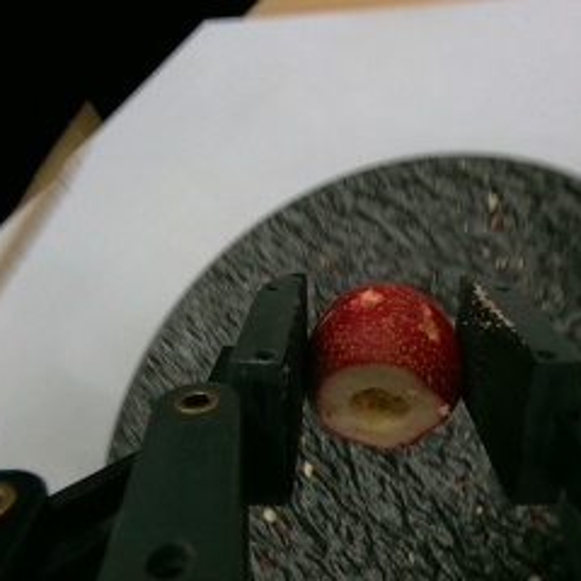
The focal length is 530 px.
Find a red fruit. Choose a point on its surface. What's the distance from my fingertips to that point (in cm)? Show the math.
Where the fingertips would meet: at (386, 320), depth ≈ 11.2 cm
Red fruit: at (383, 340), depth ≈ 8.8 cm
Ahead = object depth − fingertip depth = 8.8 − 11.2 = -2.4 cm
Right of the fingertips ≈ -0.2 cm
Down from the fingertips ≈ 0.2 cm
Straight-line distance = √(ahead² + right² + down²) = √((-2.4)² + (-0.2)² + 0.2²) = 2.4 cm
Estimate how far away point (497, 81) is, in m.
0.265
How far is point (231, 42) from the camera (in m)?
0.459
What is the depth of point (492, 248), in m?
0.189
